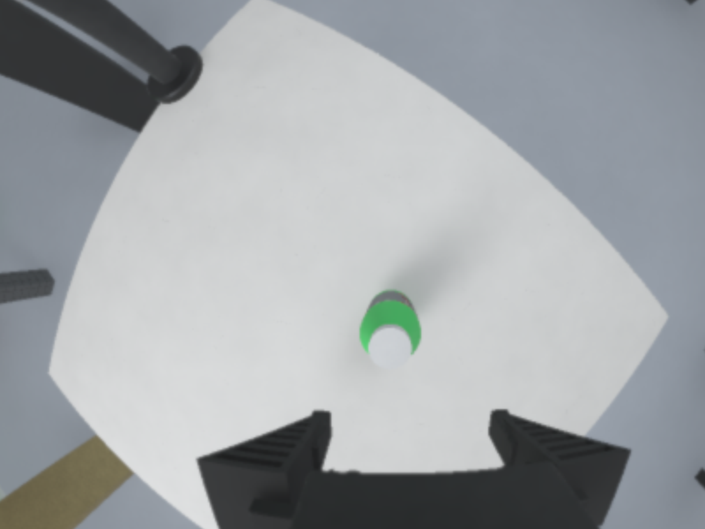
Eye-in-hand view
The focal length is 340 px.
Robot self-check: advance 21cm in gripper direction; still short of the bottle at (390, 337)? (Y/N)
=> N
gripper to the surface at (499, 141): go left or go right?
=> Pretty sure it's right.
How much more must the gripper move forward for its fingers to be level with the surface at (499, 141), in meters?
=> 0.257m from the fingertips.
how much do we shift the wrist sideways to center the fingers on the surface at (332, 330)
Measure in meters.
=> Something like 0.074m to the left.
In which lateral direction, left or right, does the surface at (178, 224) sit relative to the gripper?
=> Looks like left.
